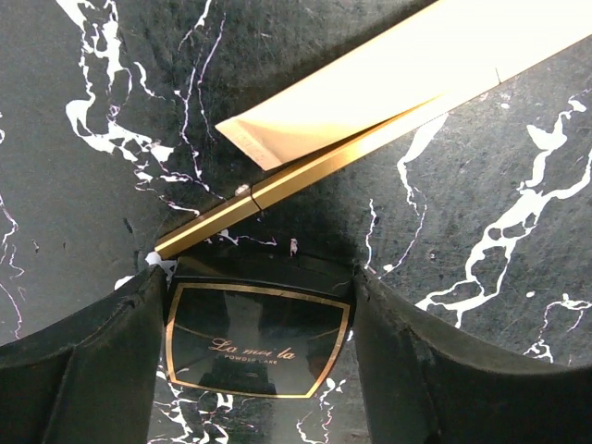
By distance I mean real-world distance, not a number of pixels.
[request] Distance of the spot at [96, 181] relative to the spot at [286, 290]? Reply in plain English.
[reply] 2.7 inches
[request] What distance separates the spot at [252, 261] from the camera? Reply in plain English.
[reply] It's about 5.4 inches away.
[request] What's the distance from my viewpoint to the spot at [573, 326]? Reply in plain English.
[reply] Looks like 7.0 inches.
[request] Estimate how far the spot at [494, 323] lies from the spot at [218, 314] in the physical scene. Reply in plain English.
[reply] Roughly 4.7 inches in a straight line.
